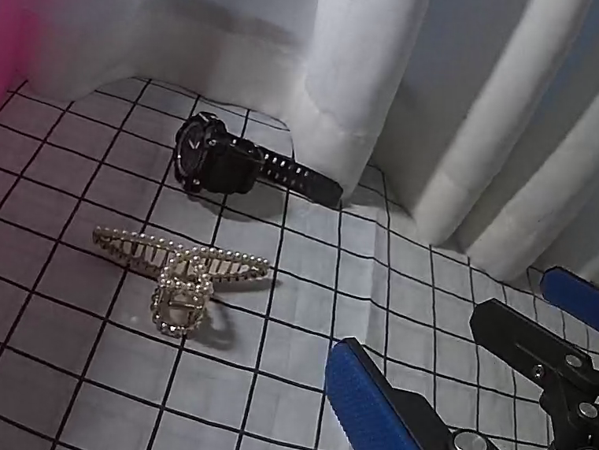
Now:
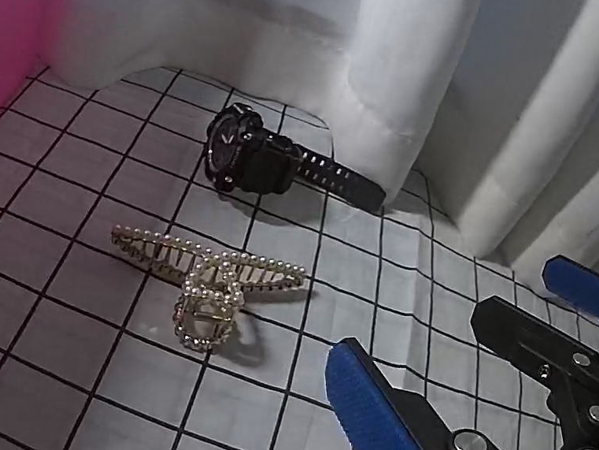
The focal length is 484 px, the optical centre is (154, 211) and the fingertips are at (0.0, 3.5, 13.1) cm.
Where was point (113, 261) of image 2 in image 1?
[95, 259]
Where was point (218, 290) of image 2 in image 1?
[190, 281]
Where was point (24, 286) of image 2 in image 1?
[15, 284]
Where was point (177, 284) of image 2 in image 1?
[153, 278]
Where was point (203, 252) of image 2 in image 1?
[175, 248]
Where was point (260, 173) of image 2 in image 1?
[225, 175]
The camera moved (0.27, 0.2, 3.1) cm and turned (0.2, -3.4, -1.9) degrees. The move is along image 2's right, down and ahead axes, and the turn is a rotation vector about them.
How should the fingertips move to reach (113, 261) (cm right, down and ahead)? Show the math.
Same point in image 1: (95, 259)
Lens distortion: small
Without the rotation = (95, 259) rotated by (-0.2, 3.4, 1.9) degrees = (122, 259)
Shift in x = 122 - 113 = 9 px, too small to triangulate
Estimated depth ≈ 27.8 cm
Right of the camera = (x - centre x) * depth / focal length = (113 - 154) * 27.8 / 484 = -2.4 cm
Down from the camera = (y - centre y) * depth / focal length = (261 - 211) * 27.8 / 484 = 2.9 cm
From the fingertips = (right, down, depth) - fingertips = (-2.4, 2.9, 27.8) - (0.0, 3.5, 13.1) = (-2.4, -0.6, 14.7) cm
Between the fingers? no
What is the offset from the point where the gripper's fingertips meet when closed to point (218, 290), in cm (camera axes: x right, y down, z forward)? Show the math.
Same point in image 1: (190, 281)
Lens distortion: small
Without the rotation = (190, 281) rotated by (-0.2, 3.4, 1.9) degrees = (217, 285)
Shift in y = 285 - 290 = -5 px, too small to triangulate
Estimated depth ≈ 24.5 cm
Right of the camera = (x - centre x) * depth / focal length = (218 - 154) * 24.5 / 484 = 3.2 cm
Down from the camera = (y - centre y) * depth / focal length = (290 - 211) * 24.5 / 484 = 4.0 cm
From the fingertips = (right, down, depth) - fingertips = (3.2, 4.0, 24.5) - (0.0, 3.5, 13.1) = (3.2, 0.5, 11.4) cm
Between the fingers? no
